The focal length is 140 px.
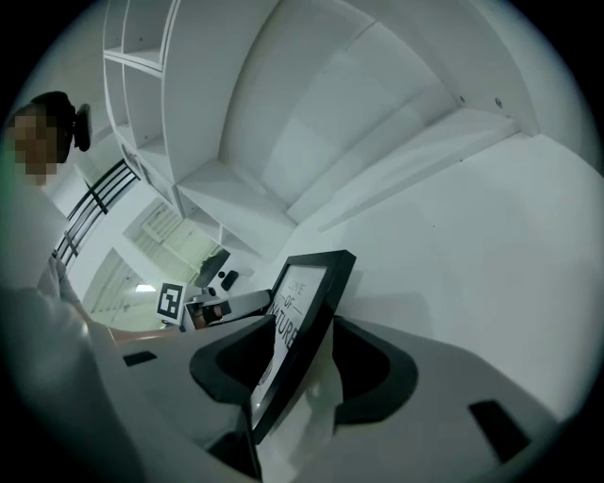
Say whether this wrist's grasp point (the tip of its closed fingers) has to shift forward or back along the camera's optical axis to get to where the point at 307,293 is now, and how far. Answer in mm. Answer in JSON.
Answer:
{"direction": "forward", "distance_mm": 24}

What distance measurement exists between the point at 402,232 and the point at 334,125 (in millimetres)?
365

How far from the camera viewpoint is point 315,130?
35.7cm

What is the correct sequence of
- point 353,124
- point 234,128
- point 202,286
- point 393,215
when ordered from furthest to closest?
point 202,286, point 234,128, point 353,124, point 393,215

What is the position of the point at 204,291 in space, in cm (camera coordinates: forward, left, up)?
(22.4, 18.0, -8.5)

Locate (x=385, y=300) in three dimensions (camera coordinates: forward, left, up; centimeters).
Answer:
(11.5, -7.5, -5.1)

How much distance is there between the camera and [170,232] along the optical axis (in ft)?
7.242

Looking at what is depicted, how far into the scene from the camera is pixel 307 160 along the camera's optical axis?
1.468 ft

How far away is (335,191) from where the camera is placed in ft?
1.509

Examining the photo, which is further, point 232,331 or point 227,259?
point 227,259

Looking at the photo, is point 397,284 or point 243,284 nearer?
point 397,284

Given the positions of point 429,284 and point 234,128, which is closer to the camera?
point 429,284

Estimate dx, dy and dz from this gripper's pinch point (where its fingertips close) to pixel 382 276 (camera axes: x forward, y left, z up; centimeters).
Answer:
(2.8, -8.9, 2.0)

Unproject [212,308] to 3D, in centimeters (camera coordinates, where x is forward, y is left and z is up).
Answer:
(18.1, 13.4, -9.5)

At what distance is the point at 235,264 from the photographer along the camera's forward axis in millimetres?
1087

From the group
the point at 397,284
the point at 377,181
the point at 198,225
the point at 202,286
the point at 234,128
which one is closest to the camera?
the point at 397,284

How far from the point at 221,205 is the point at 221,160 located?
0.241 m

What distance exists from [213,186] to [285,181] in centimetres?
30.2

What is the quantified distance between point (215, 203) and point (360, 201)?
1.727 feet

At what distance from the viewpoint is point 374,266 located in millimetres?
153

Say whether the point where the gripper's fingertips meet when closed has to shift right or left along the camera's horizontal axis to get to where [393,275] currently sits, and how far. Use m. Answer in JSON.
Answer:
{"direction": "right", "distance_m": 0.094}

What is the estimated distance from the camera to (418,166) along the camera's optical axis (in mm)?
166

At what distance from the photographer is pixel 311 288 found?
0.129 metres

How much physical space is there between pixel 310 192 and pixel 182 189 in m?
0.504

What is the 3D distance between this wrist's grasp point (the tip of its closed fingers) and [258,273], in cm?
62.0

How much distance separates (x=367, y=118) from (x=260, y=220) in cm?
51.8

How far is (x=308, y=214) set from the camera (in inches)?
23.68
